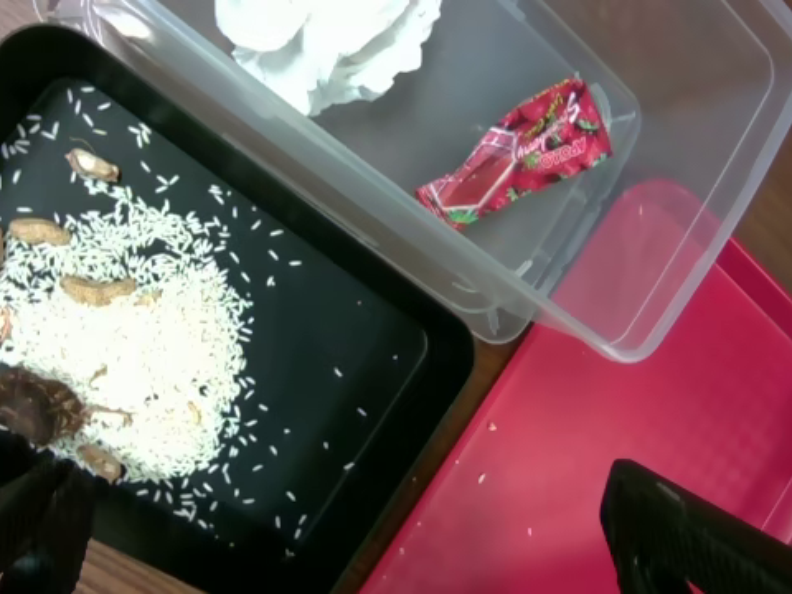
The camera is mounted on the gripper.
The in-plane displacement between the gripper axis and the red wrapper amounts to 12.0 cm to the right and 1.6 cm up.
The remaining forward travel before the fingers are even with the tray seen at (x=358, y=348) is 19.9 cm.
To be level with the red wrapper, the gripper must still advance 25.7 cm.
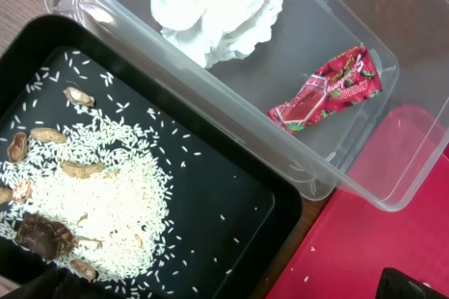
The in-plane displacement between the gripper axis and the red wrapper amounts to 12.0 cm to the right and 1.6 cm up.
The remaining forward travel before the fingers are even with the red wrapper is 25.7 cm.
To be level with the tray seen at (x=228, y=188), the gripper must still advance 20.3 cm.
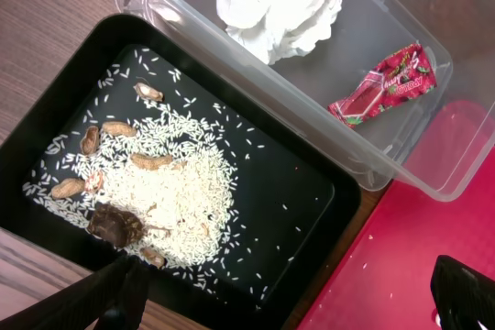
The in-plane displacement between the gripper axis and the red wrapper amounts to 12.0 cm to the right and 1.6 cm up.
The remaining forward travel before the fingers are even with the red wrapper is 25.7 cm.
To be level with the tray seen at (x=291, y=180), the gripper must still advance 20.3 cm.
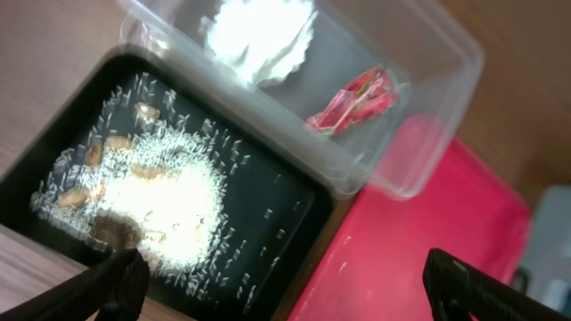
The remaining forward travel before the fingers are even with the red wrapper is 29.0 cm.
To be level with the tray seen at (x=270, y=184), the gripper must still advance 22.1 cm.
